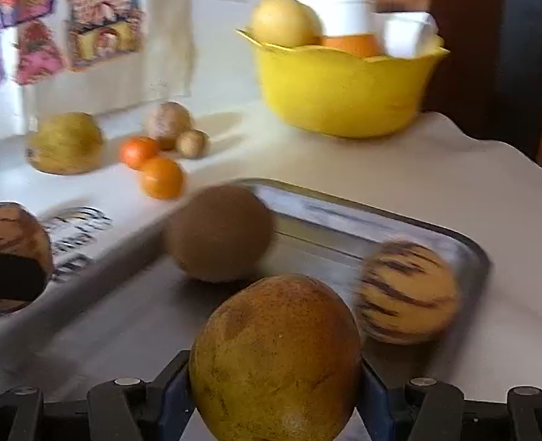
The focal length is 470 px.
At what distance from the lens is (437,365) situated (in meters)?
0.20

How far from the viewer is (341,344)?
0.12 meters

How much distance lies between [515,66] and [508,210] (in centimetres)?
40.7

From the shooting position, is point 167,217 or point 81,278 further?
point 167,217

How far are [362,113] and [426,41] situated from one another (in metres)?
0.12

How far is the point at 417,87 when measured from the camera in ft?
1.45

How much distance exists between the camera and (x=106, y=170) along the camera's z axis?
413mm

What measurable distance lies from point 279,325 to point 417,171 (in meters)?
0.34

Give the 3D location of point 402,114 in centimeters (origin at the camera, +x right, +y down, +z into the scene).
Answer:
(13.2, -10.7, 45.7)

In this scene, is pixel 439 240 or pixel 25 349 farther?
pixel 439 240

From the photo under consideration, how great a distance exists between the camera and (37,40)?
37.7 centimetres

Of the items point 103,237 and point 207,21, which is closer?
point 103,237

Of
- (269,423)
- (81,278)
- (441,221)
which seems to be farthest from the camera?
(441,221)

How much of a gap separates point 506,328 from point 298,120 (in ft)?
0.98

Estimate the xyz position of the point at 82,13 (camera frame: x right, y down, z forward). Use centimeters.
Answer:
(-17.8, -19.8, 39.6)

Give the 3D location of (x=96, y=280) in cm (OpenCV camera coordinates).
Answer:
(-10.3, 3.4, 26.4)

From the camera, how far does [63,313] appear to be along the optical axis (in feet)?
0.80

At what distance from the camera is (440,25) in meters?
0.53

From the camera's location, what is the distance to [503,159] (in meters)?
0.46

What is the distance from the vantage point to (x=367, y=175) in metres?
0.41

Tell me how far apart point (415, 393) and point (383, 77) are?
0.36 m

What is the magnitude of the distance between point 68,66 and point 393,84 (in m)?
0.31

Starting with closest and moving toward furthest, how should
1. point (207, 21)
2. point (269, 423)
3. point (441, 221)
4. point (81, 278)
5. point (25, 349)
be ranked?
point (269, 423), point (25, 349), point (81, 278), point (441, 221), point (207, 21)
